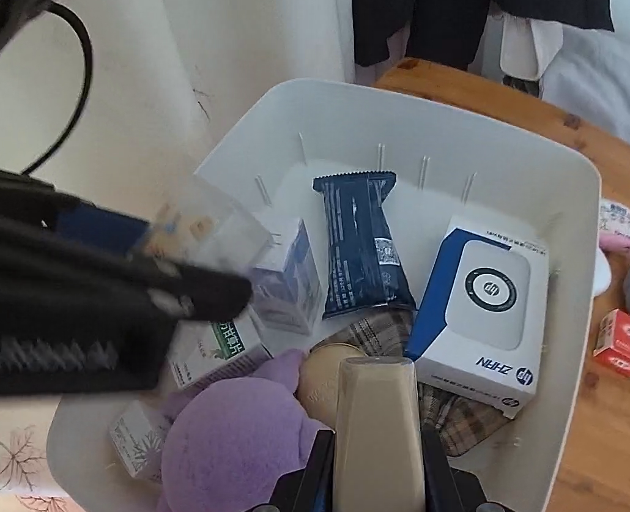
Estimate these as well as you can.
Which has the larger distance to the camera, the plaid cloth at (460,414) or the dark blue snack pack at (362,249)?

The dark blue snack pack

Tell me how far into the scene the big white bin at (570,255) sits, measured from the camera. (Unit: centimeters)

19.9cm

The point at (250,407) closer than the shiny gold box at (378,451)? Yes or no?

No

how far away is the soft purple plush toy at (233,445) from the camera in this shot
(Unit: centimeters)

15.7cm

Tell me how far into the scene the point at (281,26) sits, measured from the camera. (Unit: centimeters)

30.4cm

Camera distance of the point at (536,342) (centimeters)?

18.3cm

